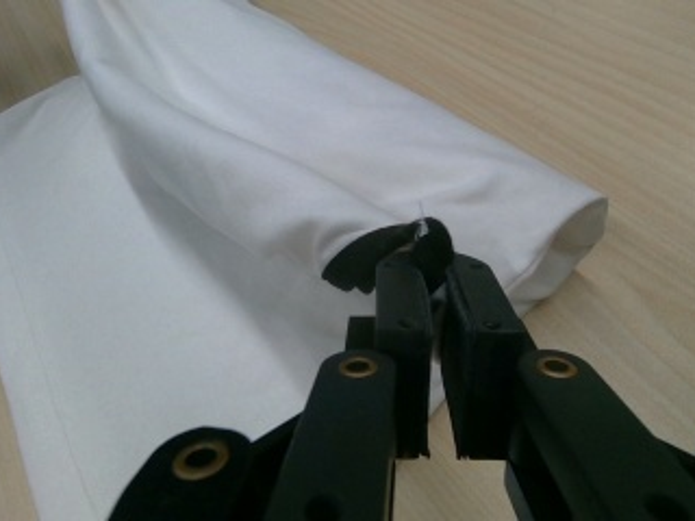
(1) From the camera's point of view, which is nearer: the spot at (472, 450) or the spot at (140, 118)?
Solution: spot at (472, 450)
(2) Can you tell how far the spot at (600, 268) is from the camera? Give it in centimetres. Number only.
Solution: 17.2
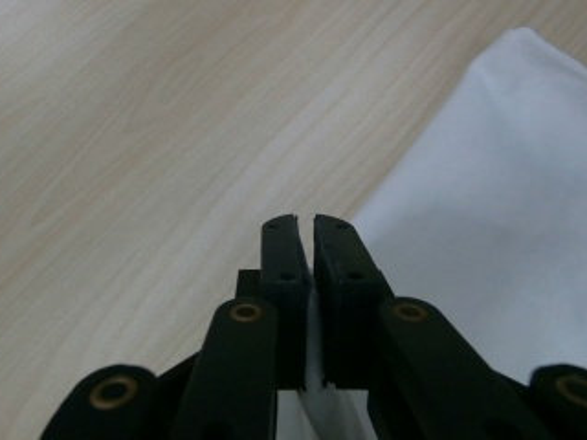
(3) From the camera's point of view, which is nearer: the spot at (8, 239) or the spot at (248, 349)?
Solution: spot at (248, 349)
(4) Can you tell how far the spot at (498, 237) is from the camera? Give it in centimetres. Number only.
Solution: 21.2
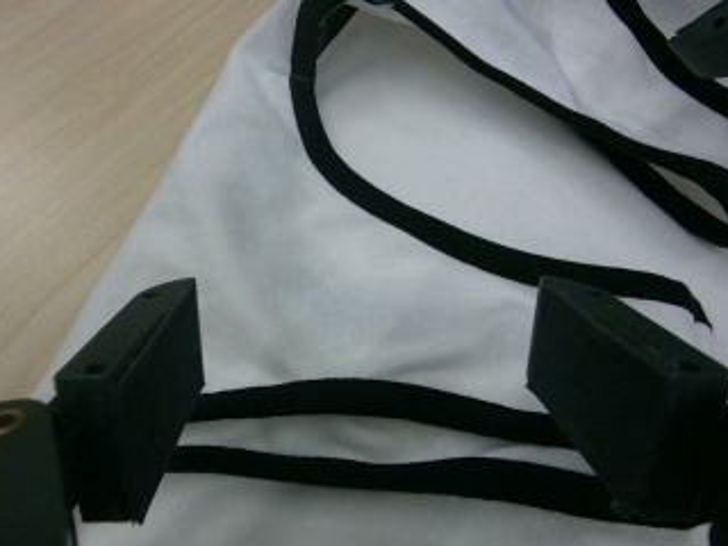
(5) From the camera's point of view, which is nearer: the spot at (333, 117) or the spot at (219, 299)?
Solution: spot at (219, 299)
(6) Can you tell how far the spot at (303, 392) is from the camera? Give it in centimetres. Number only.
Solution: 12.3
